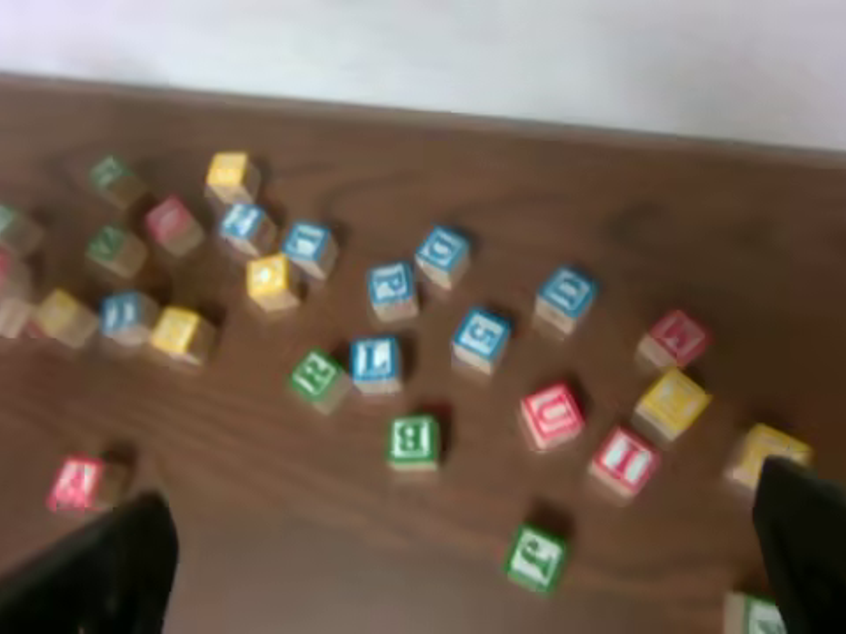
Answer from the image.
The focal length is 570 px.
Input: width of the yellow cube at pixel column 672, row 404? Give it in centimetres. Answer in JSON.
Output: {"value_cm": 3}
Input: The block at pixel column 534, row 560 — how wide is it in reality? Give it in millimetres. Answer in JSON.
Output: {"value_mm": 30}
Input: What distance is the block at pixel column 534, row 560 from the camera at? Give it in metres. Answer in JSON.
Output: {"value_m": 0.33}
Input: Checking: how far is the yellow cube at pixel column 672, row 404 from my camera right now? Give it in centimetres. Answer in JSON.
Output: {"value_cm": 35}
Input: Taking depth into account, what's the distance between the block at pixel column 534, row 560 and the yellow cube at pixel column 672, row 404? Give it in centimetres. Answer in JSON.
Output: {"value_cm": 13}
